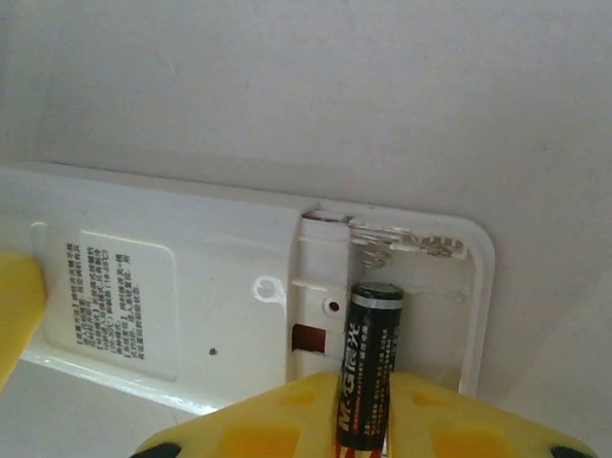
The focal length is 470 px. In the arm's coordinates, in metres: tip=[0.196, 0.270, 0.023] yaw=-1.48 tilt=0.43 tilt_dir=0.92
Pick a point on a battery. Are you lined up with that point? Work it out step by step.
Battery: at (375, 309)
Going straight down, the gripper lands at: (364, 396)
Error right in the picture: about 0.003 m
Error up in the picture: about 0.021 m
Picture right, in the arm's axes = (cos(yaw), sin(yaw)) = (cos(-1.48), sin(-1.48)) = (0.091, -0.996)
Picture up, in the arm's axes = (-sin(yaw), cos(yaw)) = (0.996, 0.091)
Move = error right * picture right + error up * picture up = 0.003 * (0.091, -0.996) + 0.021 * (0.996, 0.091) = (0.021, -0.001) m
New position = tip + move = (0.196, 0.270) + (0.021, -0.001) = (0.217, 0.269) m
Length of the move = sqrt(0.021^2 + (-0.001)^2) = 0.021 m
Lined up (within 0.02 m)? 0.021 >= 0.02, so no
